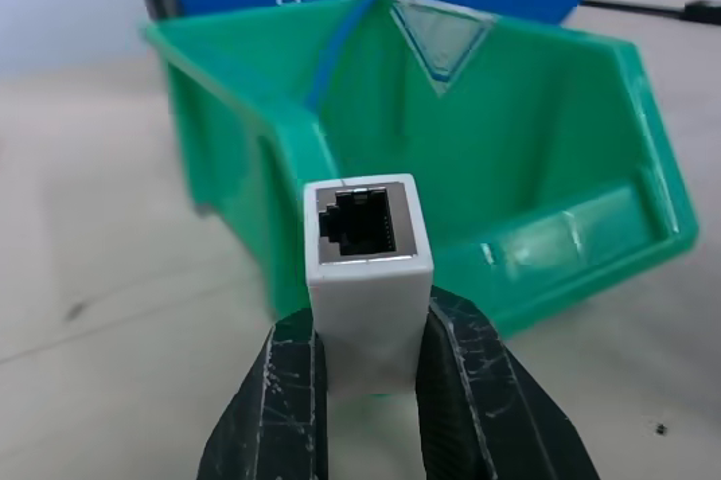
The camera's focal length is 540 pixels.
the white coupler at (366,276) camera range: 7.6 cm
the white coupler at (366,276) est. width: 1.8 cm
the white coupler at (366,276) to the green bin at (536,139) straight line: 13.9 cm
